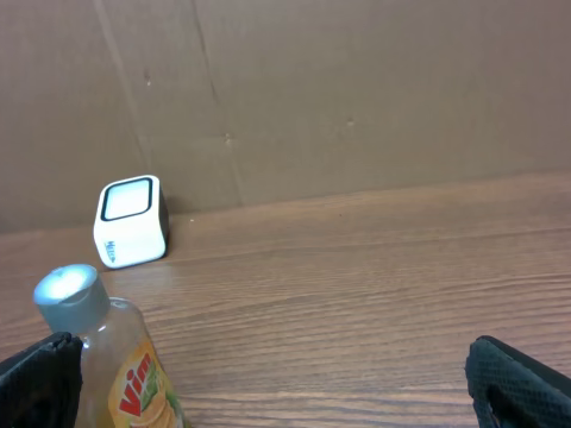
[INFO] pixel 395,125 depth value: 568 mm.
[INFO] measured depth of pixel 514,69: 516 mm.
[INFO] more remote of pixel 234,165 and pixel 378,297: Pixel 234,165.
